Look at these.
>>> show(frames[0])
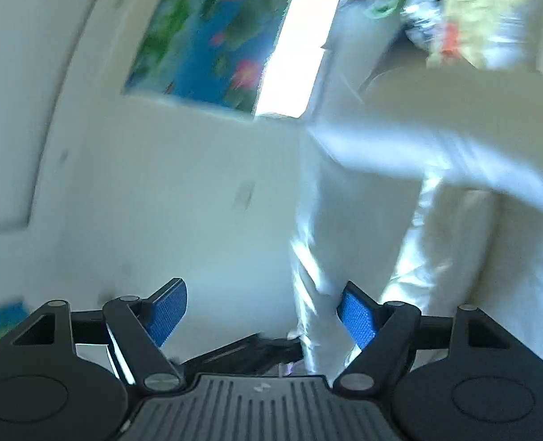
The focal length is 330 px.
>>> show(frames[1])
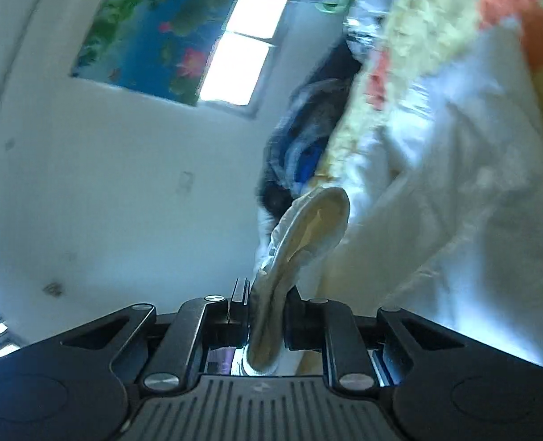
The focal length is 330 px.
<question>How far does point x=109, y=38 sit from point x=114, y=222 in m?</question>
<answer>1.41 metres</answer>
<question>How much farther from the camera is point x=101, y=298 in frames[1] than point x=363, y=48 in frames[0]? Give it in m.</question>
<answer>0.33 metres</answer>
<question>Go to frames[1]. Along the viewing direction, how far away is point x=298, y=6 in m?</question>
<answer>1.99 metres</answer>
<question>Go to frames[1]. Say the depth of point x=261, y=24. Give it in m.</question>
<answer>2.05 metres</answer>
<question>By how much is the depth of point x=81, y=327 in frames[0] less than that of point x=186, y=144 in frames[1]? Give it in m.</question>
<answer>2.06 metres</answer>
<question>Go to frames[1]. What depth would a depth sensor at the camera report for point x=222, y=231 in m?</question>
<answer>2.20 metres</answer>
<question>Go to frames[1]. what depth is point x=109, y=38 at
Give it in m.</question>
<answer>2.03 metres</answer>
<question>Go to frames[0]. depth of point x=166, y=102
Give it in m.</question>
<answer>2.26 metres</answer>
